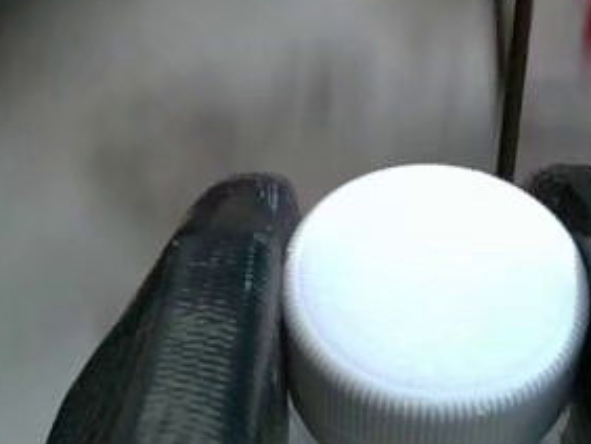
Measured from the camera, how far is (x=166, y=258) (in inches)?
3.02

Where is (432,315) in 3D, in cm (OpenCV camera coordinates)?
(1.2, 0.8, 7.6)

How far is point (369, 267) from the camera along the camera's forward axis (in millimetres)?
81

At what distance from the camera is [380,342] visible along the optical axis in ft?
0.25

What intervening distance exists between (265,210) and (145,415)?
1.06 inches

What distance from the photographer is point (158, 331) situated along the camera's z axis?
68 millimetres

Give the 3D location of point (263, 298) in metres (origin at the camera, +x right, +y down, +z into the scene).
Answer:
(-0.003, 0.006, 0.072)

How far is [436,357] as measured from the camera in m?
0.07

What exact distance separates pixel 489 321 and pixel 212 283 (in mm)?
24

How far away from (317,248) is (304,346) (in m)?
0.01

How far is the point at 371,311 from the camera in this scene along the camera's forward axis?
7.7 centimetres

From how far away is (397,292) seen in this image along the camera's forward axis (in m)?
0.08

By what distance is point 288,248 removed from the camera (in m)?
0.08

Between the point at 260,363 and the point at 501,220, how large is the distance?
0.097 feet

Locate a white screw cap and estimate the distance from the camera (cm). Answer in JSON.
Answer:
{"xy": [434, 306], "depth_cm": 7.7}
